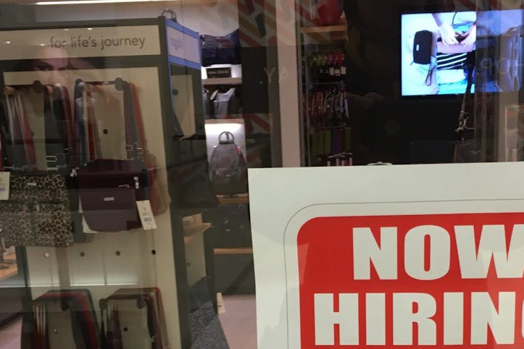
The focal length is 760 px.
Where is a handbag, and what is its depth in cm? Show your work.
Location: (36, 211)
Endpoints: (27, 173), (46, 246)
Span in pixels = √((46 − 27)² + (246 − 173)²) = 75 px
True span ≈ 21.9 cm
Distance = focal length × true span ÷ span in pixels = 760 × 21.9 ÷ 75 = 221.9 cm
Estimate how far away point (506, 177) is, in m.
1.03
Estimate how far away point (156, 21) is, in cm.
167.3
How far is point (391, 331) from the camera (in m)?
1.07
